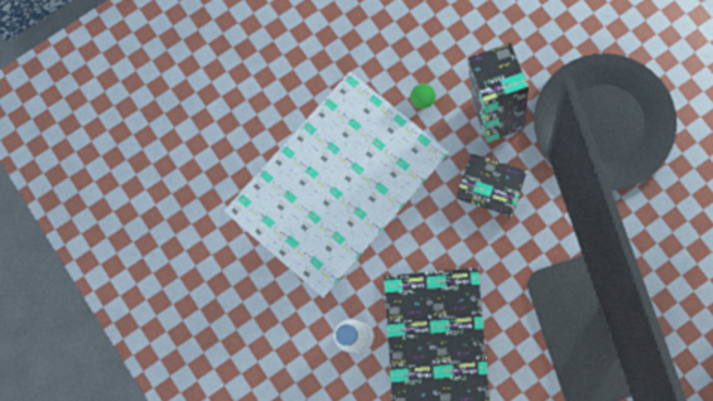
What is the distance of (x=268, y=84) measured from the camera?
1.35m

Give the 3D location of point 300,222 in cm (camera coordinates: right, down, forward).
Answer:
(-8.5, 3.4, 129.3)

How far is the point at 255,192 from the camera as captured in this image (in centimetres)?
131.4

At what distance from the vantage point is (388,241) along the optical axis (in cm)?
126.3

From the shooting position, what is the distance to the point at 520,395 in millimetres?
1183

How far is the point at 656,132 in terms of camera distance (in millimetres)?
1212

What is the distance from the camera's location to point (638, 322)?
83.0cm

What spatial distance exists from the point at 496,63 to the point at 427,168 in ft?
0.81

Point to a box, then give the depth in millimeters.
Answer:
[498, 92], 1071 millimeters

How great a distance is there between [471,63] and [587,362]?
47.1cm

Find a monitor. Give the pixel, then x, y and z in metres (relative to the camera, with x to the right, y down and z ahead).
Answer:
(629,329), at (0.312, 0.149, 0.900)

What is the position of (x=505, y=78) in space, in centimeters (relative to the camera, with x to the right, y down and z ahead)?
(19.8, -16.4, 107.3)

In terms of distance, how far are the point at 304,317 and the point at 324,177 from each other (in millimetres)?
220

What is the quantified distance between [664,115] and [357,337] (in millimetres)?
577

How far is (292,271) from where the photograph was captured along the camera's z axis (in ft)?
4.20

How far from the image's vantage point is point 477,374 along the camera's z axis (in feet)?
3.90
